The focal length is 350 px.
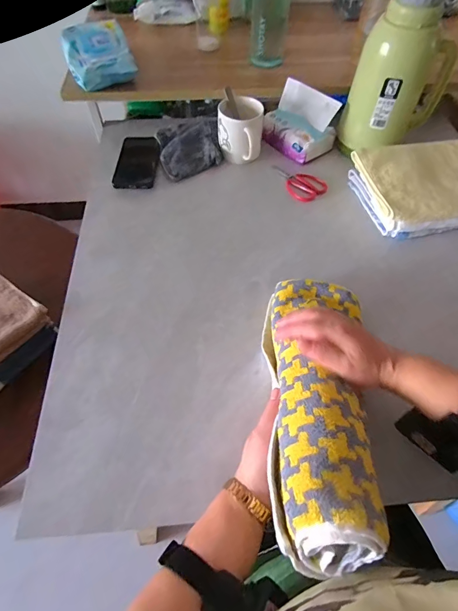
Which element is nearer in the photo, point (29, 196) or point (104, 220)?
point (104, 220)

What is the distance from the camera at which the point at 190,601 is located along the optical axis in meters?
0.274

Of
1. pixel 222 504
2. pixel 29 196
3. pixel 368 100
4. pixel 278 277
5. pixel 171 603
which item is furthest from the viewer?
pixel 29 196

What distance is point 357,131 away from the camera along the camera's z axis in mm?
670

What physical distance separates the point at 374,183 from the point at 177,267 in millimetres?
362

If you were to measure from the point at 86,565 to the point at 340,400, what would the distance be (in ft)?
4.212

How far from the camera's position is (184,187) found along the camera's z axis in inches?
26.08

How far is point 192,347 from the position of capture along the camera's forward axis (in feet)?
1.577

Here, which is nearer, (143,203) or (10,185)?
(143,203)

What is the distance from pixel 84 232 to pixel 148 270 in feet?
0.482

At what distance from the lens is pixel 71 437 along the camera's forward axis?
1.351 ft

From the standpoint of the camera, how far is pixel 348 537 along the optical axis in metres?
0.246

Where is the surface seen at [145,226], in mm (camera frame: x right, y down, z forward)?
(-144, -135, 600)

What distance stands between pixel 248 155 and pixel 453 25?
2.456 ft

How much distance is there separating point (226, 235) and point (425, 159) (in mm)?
385

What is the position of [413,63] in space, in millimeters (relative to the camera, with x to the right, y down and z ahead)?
(302, -396, 571)

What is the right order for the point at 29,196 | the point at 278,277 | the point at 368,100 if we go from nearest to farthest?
the point at 278,277
the point at 368,100
the point at 29,196

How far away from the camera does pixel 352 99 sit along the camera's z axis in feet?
2.152

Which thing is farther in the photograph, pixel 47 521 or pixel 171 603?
pixel 47 521

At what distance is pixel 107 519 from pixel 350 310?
38.1cm

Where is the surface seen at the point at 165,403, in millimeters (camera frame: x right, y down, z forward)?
(-79, 122, 435)

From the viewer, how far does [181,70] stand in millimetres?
790

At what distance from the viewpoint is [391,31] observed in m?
0.552
